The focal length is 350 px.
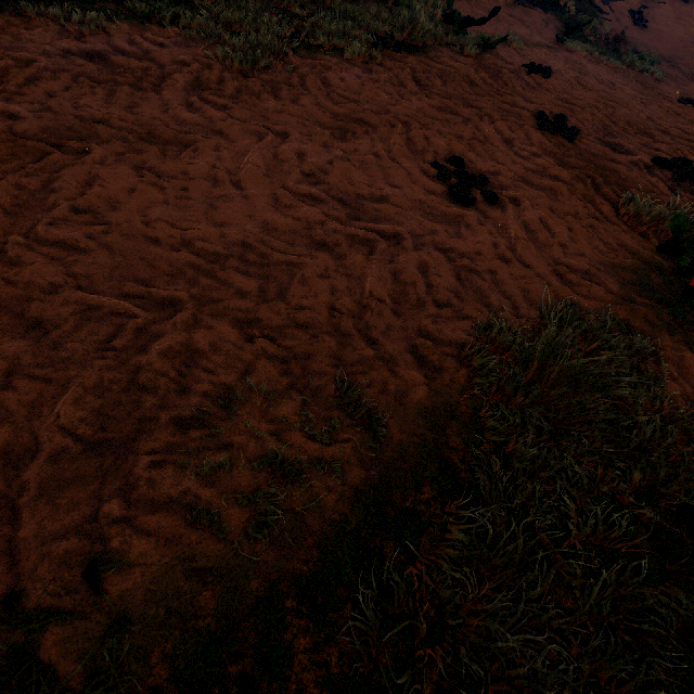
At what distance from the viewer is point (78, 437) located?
116 centimetres

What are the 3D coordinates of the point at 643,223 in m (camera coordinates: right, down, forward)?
(2.57, -1.07, 3.01)

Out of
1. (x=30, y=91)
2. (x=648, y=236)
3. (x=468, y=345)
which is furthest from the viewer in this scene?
(x=648, y=236)

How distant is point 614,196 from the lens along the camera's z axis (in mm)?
3363

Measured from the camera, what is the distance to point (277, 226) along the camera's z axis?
2074mm

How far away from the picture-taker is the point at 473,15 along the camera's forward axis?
806 centimetres

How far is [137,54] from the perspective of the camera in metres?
3.18

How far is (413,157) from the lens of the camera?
3.05 meters

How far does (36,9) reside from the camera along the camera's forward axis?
3123mm

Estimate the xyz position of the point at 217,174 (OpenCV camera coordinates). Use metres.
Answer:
(-0.84, -1.12, 2.25)

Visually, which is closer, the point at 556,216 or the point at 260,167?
the point at 260,167

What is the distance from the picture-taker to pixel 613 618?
1142 millimetres

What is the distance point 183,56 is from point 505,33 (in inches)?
323

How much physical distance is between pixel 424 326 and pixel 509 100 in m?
4.69

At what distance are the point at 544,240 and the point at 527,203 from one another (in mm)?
465

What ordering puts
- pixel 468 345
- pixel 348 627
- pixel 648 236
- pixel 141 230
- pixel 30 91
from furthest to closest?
1. pixel 648 236
2. pixel 30 91
3. pixel 141 230
4. pixel 468 345
5. pixel 348 627

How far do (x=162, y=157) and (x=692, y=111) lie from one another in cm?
991

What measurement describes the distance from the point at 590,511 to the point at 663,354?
132 cm

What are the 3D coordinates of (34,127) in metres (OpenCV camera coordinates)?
(-1.96, -1.38, 2.18)

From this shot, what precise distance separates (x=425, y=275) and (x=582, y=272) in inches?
50.4

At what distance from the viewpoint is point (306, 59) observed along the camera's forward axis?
407 cm

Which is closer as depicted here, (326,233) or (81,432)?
(81,432)

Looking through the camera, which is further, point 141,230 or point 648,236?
point 648,236
